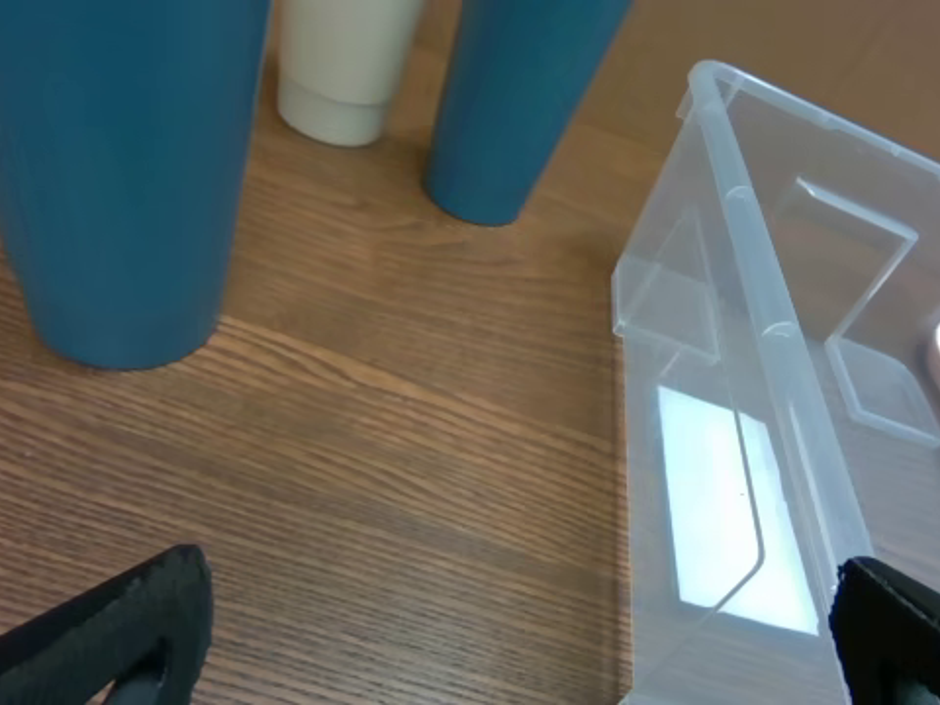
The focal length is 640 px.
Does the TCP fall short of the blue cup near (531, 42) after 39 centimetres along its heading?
No.

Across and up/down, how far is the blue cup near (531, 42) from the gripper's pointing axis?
Right: 0.2 centimetres and up: 7.3 centimetres.

